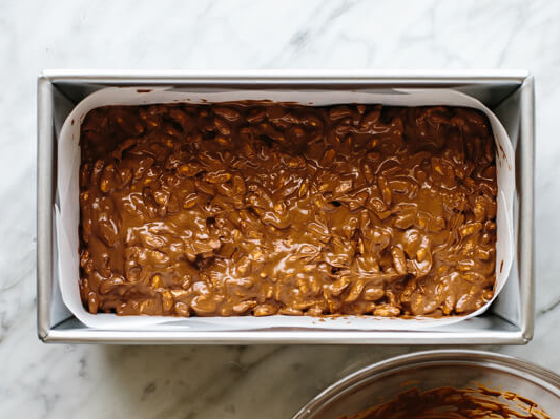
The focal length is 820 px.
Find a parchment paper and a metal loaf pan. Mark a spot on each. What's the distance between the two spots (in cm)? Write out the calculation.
Parchment paper: at (285, 96), depth ≈ 40.0 cm
Metal loaf pan: at (470, 83), depth ≈ 38.4 cm
Gap across the image ≈ 8.7 cm
Depth gap = 40.0 - 38.4 = 1.6 cm
Straight-line distance = sqrt(gap across the image^2 + depth gap^2) = sqrt(8.7^2 + 1.6^2) = 8.8 cm
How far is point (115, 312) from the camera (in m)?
0.417
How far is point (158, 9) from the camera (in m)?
0.447
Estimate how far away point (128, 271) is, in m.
0.417
